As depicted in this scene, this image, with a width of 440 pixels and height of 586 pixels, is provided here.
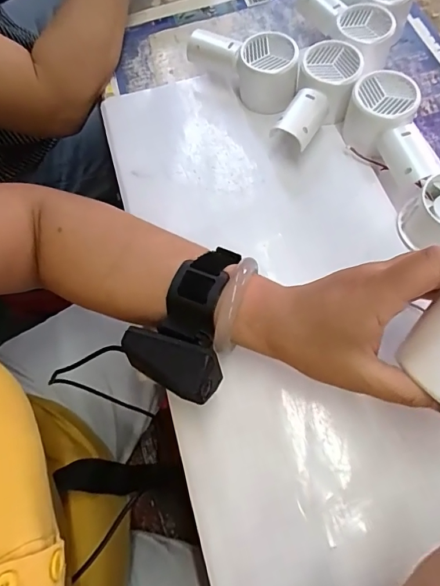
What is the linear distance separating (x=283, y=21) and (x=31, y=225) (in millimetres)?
366

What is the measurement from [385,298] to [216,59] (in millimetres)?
306

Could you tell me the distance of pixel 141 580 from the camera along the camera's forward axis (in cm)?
47.3

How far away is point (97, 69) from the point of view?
401 mm

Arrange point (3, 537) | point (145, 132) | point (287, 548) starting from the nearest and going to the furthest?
1. point (3, 537)
2. point (287, 548)
3. point (145, 132)

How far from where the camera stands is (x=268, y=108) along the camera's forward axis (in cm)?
39.6

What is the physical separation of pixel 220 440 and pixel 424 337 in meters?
0.158

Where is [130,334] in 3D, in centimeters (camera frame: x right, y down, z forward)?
(-6.2, 2.7, 30.2)

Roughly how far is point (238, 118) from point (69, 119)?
17.6 centimetres

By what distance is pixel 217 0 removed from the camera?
457mm

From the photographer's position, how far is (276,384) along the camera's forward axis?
0.321m

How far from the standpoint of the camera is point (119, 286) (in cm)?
30.1

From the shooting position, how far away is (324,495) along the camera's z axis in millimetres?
303

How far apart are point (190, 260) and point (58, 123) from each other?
0.241 m

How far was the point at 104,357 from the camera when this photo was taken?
525mm

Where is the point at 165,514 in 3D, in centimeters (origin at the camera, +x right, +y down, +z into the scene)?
(-6.4, 26.0, 54.7)

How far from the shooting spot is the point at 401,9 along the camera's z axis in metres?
0.378

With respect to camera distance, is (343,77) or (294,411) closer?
(294,411)

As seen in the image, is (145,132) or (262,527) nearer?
(262,527)

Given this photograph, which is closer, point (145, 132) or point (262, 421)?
point (262, 421)

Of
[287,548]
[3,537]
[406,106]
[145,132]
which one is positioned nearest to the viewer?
[3,537]

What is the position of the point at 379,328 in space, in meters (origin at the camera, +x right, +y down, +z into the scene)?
(0.088, 0.018, 0.231)
